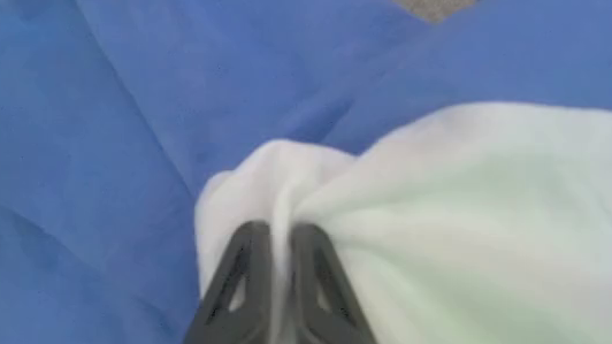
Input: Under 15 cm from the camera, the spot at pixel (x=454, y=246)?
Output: Yes
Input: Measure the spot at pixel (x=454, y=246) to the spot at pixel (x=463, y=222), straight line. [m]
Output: 0.005 m
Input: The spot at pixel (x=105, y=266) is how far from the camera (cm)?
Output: 13.1 cm
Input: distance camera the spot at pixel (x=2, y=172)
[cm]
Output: 14.4 cm
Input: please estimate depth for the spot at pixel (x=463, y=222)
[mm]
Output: 106 mm
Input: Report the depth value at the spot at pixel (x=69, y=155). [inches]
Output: 5.6 in
